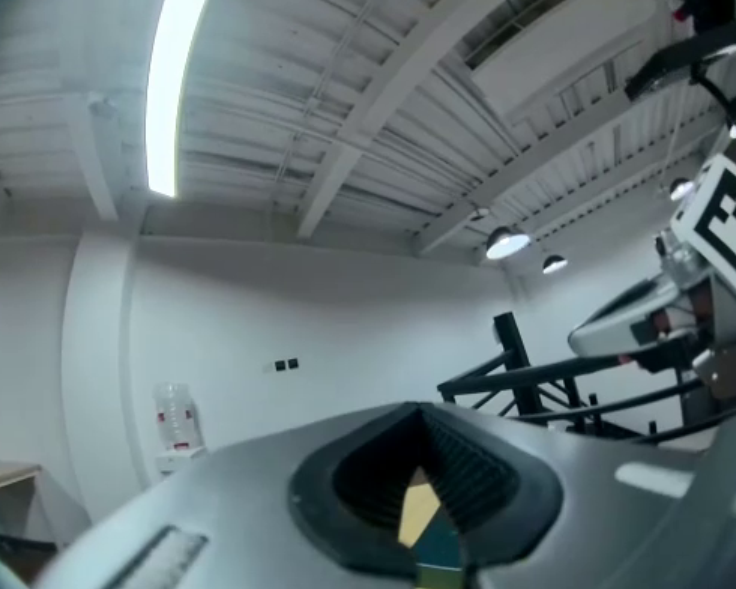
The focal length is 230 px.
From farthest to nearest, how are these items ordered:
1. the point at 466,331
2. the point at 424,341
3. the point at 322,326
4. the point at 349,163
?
the point at 466,331 > the point at 424,341 > the point at 322,326 > the point at 349,163

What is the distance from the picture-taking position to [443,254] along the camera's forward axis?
3.753m

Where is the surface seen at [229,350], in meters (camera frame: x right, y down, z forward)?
(-1.125, 0.442, 1.706)

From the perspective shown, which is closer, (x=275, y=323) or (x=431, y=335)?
(x=275, y=323)

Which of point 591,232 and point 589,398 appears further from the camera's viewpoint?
point 591,232

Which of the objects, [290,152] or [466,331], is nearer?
[290,152]

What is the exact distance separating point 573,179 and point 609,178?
2.365 ft

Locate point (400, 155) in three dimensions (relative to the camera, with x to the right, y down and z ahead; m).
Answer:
(0.258, -1.275, 1.863)

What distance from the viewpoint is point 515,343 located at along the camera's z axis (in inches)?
63.36

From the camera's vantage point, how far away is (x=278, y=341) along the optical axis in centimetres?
194.3

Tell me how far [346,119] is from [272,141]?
58.5cm

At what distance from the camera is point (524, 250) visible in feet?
15.948

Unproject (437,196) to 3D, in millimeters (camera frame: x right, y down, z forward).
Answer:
(818, -1210, 2520)

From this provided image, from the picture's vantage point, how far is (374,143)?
170.6 centimetres

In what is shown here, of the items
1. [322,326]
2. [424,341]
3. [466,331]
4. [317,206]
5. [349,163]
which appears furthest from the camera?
[466,331]

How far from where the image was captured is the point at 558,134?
58.36 inches

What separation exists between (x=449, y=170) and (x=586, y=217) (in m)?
4.349

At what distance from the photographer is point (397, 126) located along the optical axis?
158.5 centimetres

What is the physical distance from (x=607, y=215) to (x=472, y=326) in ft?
13.658

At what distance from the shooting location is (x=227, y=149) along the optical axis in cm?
147.4

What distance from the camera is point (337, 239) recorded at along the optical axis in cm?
261.4

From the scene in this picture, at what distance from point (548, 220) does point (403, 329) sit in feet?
10.741

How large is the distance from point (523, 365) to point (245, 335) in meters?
2.336
